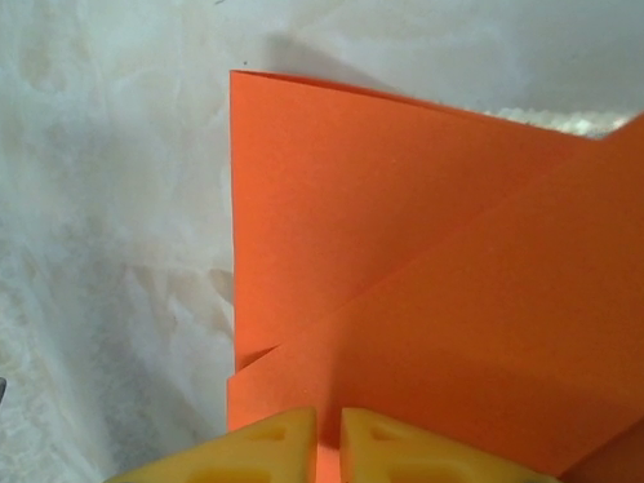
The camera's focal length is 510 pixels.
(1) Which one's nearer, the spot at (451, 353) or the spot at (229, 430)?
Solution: spot at (451, 353)
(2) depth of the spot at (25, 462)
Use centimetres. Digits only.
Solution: 29.8
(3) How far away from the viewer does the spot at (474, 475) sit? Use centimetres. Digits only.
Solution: 6.6
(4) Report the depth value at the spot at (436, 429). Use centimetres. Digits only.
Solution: 7.6
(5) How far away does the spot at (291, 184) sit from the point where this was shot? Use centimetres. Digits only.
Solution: 8.5
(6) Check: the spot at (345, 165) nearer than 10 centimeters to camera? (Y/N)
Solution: Y
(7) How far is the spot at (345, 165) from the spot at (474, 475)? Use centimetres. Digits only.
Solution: 4.6
